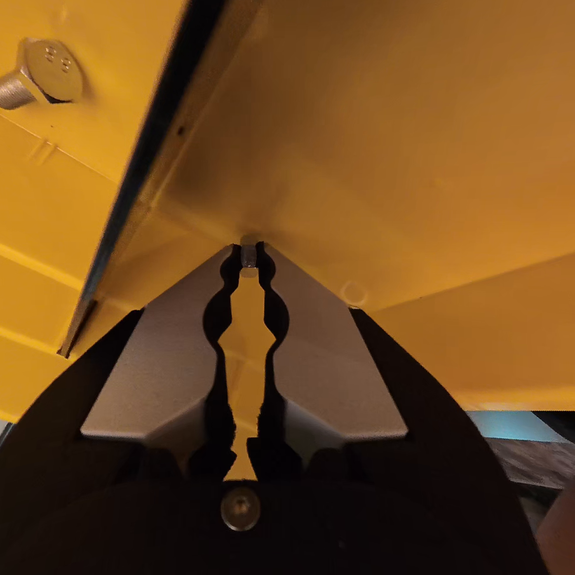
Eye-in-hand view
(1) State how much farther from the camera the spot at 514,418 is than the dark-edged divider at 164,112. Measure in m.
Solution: 0.265
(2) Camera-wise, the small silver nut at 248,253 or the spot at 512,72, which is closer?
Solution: spot at 512,72
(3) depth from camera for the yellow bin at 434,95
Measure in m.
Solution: 0.091
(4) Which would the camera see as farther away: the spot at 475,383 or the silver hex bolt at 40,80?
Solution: spot at 475,383
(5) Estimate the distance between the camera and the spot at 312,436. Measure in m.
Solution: 0.069
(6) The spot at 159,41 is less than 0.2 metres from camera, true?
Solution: yes
